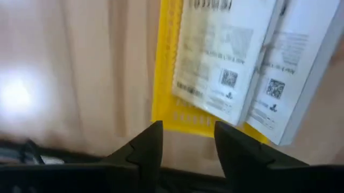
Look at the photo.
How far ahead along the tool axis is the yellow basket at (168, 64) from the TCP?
7.4 centimetres.
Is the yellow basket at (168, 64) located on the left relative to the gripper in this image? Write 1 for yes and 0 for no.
1
